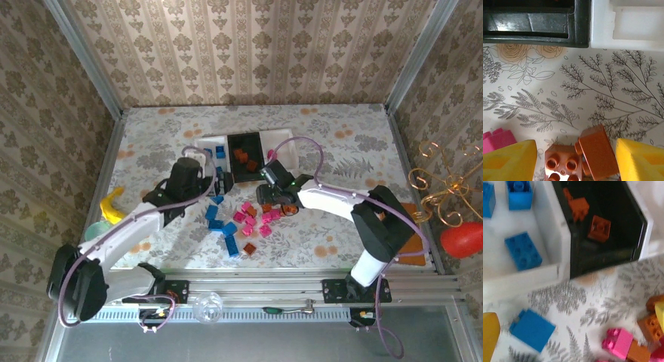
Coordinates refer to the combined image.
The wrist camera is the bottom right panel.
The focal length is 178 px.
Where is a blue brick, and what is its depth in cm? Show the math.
Pixel: (532, 329)
Endpoints: (516, 318), (548, 340)
Apparent size = sqrt((548 - 516)^2 + (340 - 318)^2) = 39 px
True size: about 4.2 cm
Distance = focal length * true size / apparent size = 178 * 4.2 / 39 = 19.2 cm
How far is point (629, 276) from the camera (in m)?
0.30
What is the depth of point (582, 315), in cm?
24.9
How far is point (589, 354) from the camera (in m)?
0.23
